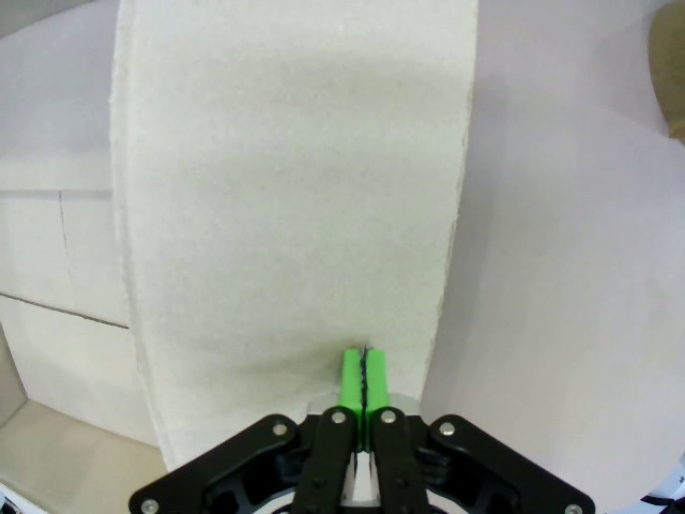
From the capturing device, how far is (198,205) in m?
0.107

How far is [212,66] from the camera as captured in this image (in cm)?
9.3

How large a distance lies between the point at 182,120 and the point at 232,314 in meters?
0.063

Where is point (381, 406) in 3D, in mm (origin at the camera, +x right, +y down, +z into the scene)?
(11, 41, 107)

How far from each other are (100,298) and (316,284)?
7.73 inches

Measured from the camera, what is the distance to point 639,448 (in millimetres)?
257

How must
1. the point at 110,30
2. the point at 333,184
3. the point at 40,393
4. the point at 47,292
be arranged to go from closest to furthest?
the point at 333,184, the point at 110,30, the point at 47,292, the point at 40,393

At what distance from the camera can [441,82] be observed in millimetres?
107

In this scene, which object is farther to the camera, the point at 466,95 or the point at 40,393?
the point at 40,393

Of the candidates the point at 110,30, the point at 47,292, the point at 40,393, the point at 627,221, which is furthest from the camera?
the point at 40,393

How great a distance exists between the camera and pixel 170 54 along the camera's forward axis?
9.1 cm

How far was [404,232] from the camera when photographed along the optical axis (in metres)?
0.122

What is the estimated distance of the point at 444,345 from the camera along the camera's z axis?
227 millimetres

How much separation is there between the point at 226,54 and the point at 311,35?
2.5 cm

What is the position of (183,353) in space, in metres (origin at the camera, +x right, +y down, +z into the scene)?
(-0.057, 0.031, 0.126)

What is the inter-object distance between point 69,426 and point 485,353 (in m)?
0.364

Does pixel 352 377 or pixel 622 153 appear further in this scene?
pixel 622 153

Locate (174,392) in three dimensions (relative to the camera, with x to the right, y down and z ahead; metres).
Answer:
(-0.065, 0.048, 0.131)

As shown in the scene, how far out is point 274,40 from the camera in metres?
0.094

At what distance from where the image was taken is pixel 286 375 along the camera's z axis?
134 mm

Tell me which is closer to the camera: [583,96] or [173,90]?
[173,90]

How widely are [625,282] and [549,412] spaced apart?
11.1cm
